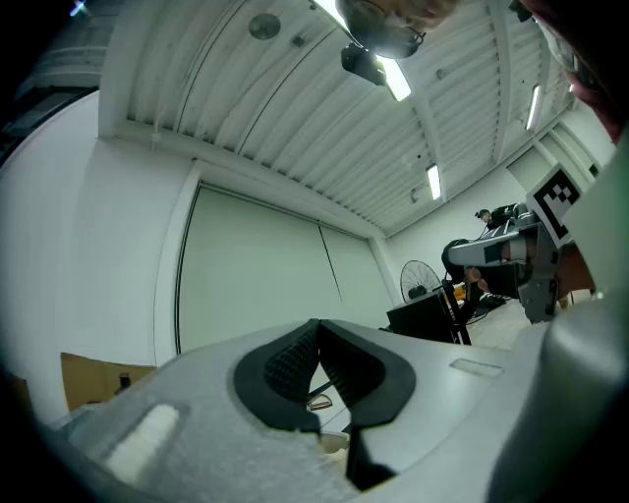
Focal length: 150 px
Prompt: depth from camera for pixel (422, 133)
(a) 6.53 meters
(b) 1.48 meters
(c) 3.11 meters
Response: b

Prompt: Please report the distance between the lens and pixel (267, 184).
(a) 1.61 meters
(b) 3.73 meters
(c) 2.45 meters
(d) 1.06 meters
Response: a

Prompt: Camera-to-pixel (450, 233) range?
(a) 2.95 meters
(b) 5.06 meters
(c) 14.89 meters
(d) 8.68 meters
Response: a

